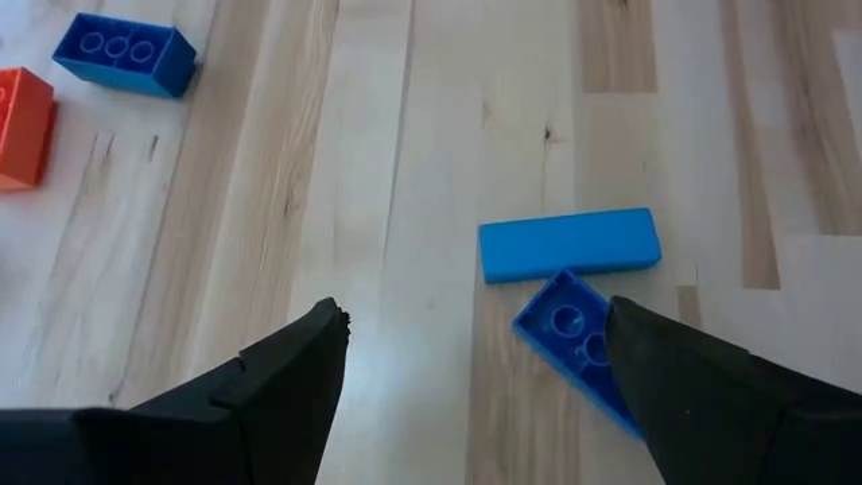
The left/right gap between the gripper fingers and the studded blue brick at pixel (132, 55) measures seventeen centimetres to the left.
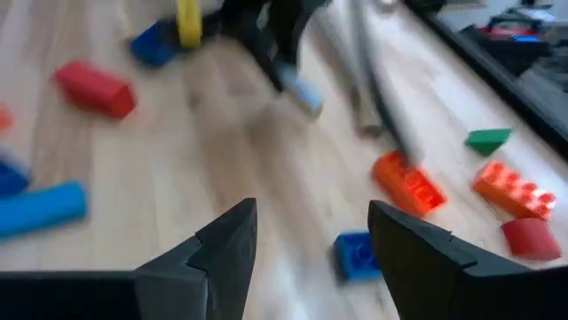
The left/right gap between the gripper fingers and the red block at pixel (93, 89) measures eighteen centimetres to the left.
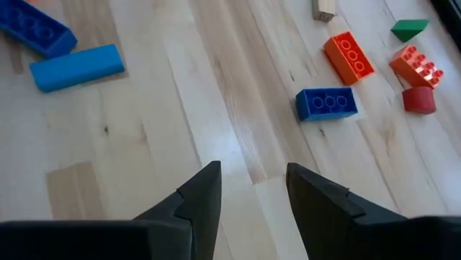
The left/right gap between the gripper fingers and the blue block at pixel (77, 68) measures sixteen centimetres to the left.
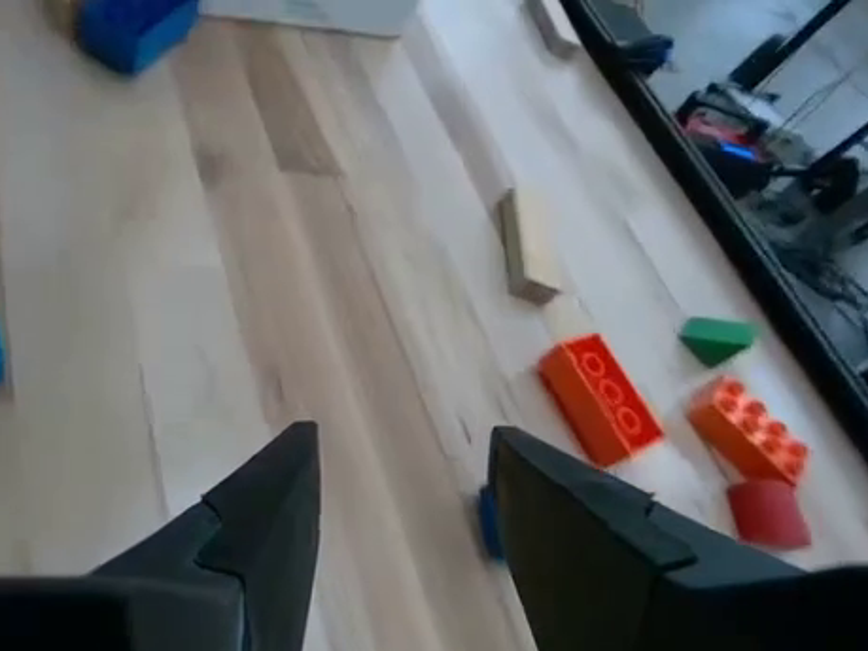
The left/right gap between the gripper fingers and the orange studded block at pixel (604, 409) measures eleven centimetres to the right.
